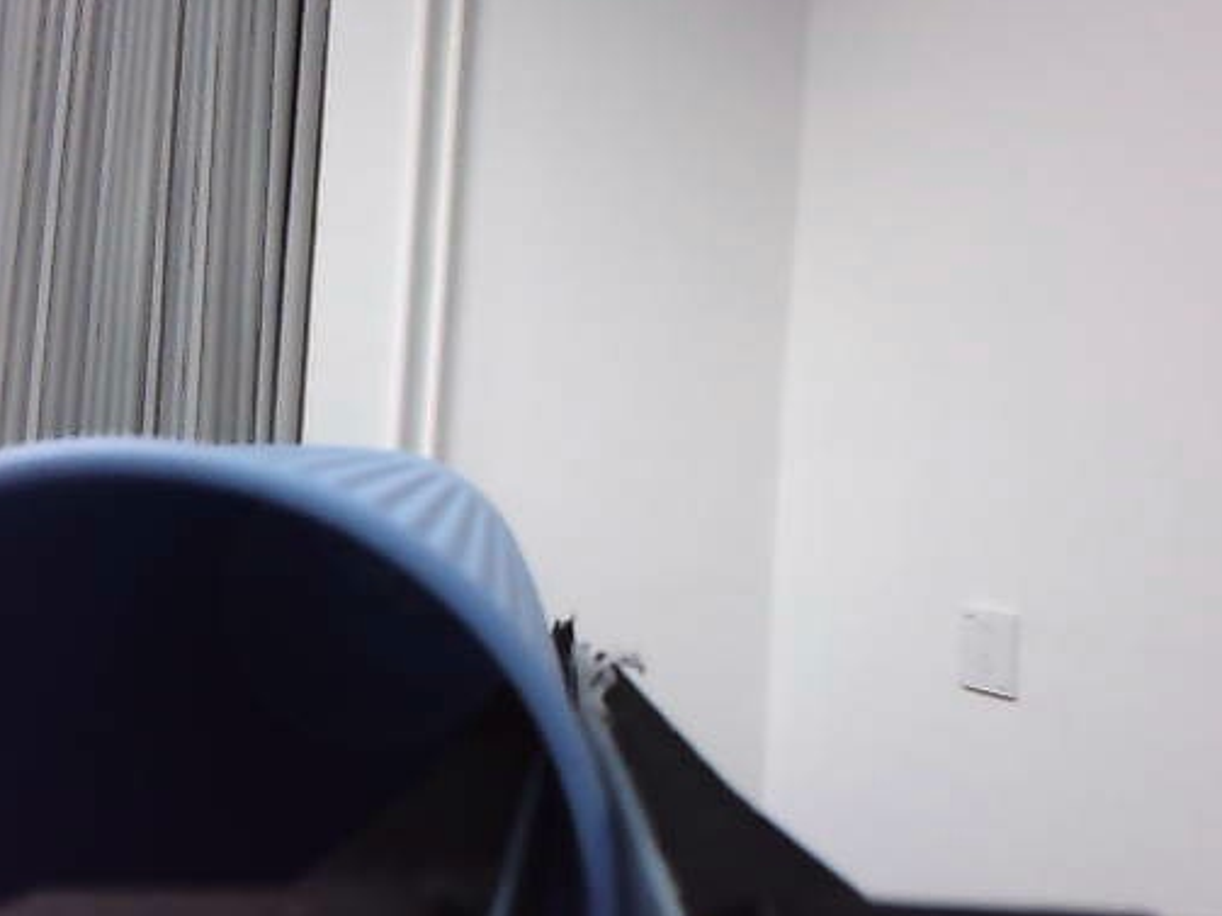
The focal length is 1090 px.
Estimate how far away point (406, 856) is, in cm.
8.5
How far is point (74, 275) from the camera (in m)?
1.60
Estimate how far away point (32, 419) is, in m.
1.61
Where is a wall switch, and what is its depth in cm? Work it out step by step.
Position in the image: (992, 647)
Edges: (989, 606), (989, 696)
Span in pixels = 696 - 606 = 90 px
Real span ~ 10.2 cm
Depth = focal length * real span / span in pixels = 1090 * 10.2 / 90 = 123.5 cm
